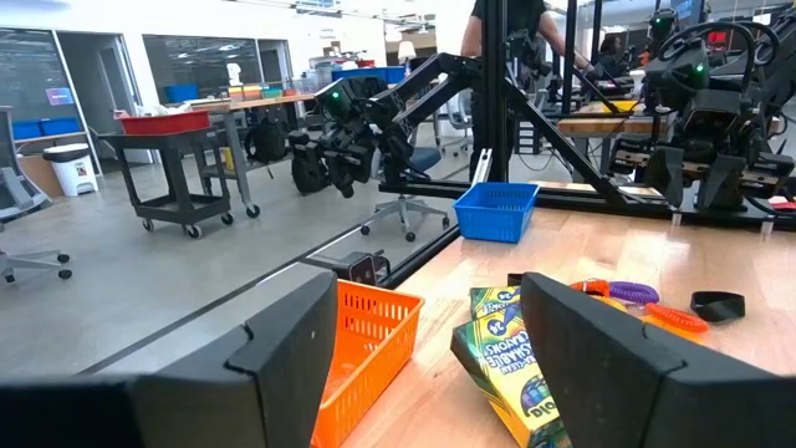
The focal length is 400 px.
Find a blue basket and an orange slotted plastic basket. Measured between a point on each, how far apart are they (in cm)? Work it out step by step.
Blue basket: at (499, 212), depth ~ 59.8 cm
Orange slotted plastic basket: at (377, 311), depth ~ 39.7 cm
Offset in the image plane ~ 19.9 cm
Depth offset = 59.8 - 39.7 = 20.1 cm
Distance = sqrt(offset in the image plane**2 + depth offset**2) = sqrt(19.9**2 + 20.1**2) = 28.3 cm
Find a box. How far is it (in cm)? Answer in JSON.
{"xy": [490, 344], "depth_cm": 32.2}
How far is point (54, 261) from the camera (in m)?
2.854
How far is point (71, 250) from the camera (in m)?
3.167
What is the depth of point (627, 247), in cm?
57.1
